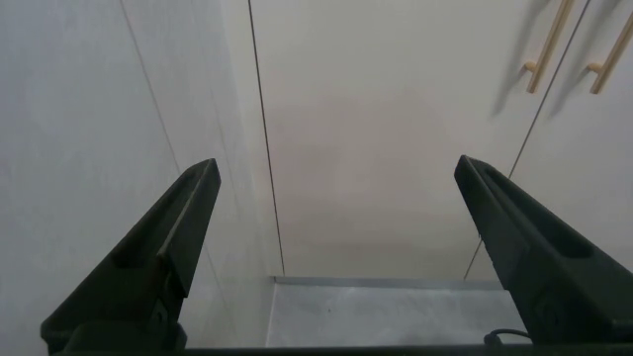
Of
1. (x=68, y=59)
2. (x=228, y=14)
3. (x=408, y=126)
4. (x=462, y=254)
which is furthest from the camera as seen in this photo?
(x=462, y=254)

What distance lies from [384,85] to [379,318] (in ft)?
1.797

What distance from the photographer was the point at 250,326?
1.814 feet

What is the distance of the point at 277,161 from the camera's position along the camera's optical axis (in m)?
0.507

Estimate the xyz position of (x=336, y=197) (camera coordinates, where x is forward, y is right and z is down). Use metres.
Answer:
(0.553, 0.036, 0.026)

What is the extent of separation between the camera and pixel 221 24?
0.365 metres

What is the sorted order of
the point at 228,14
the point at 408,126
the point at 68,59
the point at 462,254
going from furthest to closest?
the point at 462,254 > the point at 408,126 > the point at 228,14 > the point at 68,59

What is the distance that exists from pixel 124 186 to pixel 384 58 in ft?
1.093

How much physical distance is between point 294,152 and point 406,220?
0.248 meters

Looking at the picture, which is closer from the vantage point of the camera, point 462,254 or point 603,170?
point 603,170

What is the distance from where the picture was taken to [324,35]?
1.270 ft

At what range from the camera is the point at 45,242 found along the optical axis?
0.490 feet

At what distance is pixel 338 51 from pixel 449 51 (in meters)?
0.139

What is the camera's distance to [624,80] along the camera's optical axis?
1.390ft

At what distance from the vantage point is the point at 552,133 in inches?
18.74

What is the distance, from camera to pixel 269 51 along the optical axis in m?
0.400

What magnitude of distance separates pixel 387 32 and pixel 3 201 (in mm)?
382

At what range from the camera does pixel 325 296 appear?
77.3 cm

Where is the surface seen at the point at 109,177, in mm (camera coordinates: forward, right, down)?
(183, -119, -3)

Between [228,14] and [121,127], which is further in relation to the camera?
[228,14]

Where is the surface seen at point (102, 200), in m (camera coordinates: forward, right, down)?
(0.178, -0.119, 0.010)

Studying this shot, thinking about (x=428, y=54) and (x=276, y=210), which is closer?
(x=428, y=54)
